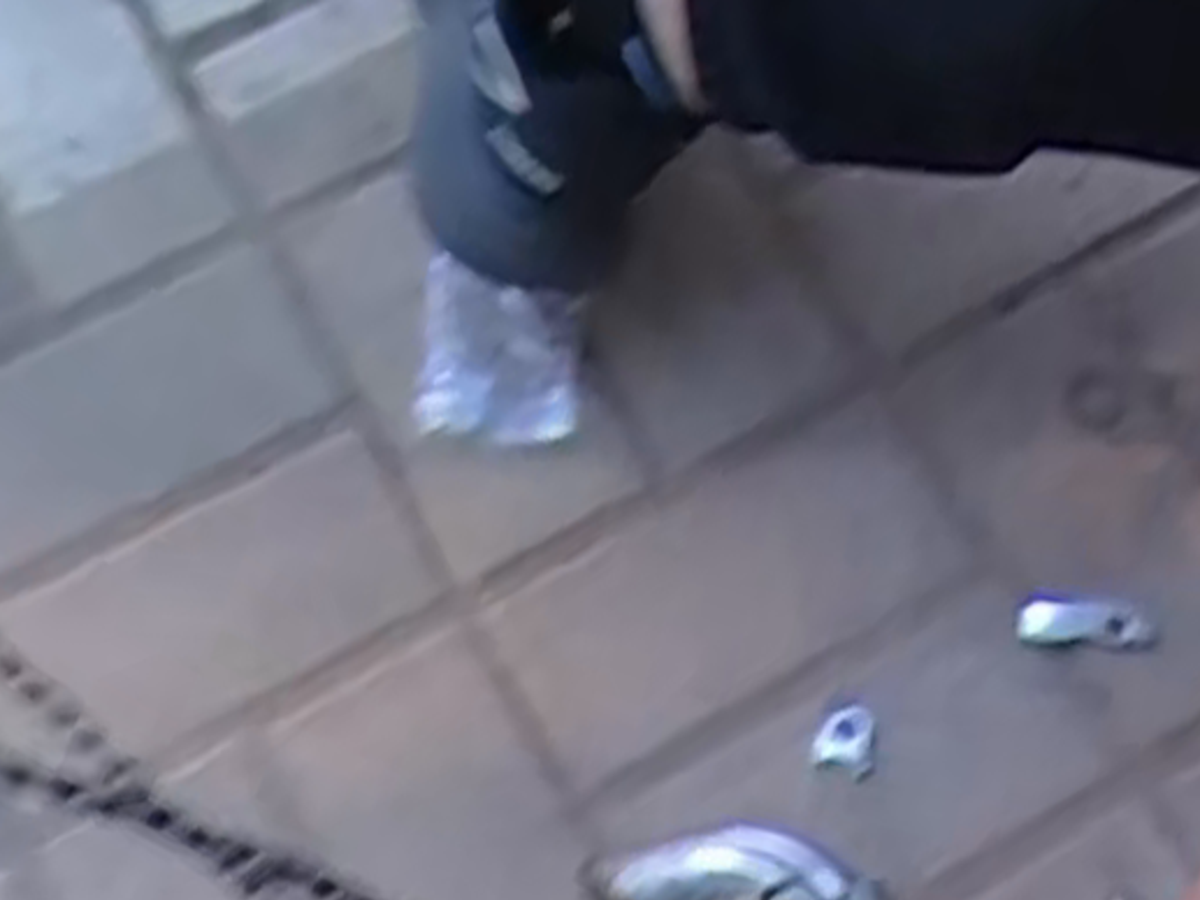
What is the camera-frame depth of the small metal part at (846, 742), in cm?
72.1
